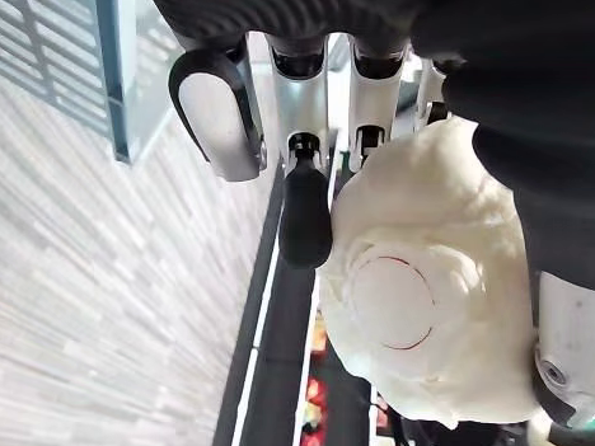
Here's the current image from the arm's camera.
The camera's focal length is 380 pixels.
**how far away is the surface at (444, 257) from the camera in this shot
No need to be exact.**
9 cm

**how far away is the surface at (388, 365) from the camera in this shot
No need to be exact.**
11 cm

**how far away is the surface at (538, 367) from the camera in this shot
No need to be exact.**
8 cm

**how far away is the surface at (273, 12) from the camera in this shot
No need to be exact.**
8 cm

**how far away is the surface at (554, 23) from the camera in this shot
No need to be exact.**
4 cm

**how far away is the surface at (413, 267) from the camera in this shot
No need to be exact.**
9 cm

